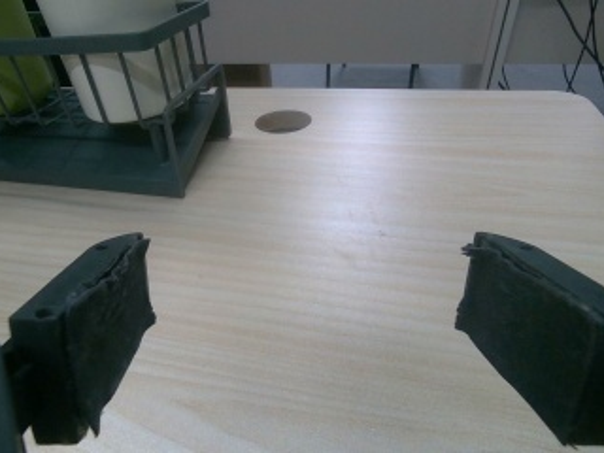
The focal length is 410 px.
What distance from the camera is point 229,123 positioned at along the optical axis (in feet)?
1.10

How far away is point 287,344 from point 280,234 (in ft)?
0.25

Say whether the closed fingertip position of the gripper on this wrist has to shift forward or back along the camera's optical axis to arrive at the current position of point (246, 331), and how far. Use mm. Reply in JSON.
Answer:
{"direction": "forward", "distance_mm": 69}

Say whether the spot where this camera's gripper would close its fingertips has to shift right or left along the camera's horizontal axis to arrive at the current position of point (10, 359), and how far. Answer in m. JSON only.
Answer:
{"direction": "left", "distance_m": 0.045}

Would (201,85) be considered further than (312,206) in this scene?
Yes

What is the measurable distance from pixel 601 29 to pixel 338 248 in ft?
4.79

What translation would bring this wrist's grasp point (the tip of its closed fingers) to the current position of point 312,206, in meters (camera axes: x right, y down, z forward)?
(0.007, -0.019, 0.145)

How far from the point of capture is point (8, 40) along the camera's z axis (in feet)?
0.75

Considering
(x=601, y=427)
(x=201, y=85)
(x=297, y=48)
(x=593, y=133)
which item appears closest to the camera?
(x=601, y=427)

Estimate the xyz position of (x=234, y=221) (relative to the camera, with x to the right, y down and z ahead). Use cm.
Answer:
(-4.1, -0.3, 24.8)

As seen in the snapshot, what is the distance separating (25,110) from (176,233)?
17.5 cm

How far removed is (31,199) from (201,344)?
7.69 inches

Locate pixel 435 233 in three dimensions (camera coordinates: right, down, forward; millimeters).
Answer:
(73, 4, 233)

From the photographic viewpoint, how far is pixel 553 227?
234 mm

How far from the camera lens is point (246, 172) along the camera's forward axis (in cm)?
29.5

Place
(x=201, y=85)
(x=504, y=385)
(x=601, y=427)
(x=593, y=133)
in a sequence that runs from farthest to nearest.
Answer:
1. (x=593, y=133)
2. (x=201, y=85)
3. (x=504, y=385)
4. (x=601, y=427)

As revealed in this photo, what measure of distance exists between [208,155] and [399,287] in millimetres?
189

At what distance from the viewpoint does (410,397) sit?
0.16 metres

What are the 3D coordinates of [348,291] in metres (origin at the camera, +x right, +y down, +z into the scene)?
(0.022, 0.031, 0.200)

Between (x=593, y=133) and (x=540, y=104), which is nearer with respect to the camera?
(x=593, y=133)

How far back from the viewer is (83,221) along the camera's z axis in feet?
0.83

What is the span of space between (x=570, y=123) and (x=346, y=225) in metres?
0.22

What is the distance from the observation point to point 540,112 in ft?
1.17

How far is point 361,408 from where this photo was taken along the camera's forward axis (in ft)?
0.50

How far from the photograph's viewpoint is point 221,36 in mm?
1553

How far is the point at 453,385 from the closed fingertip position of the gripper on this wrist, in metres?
0.09
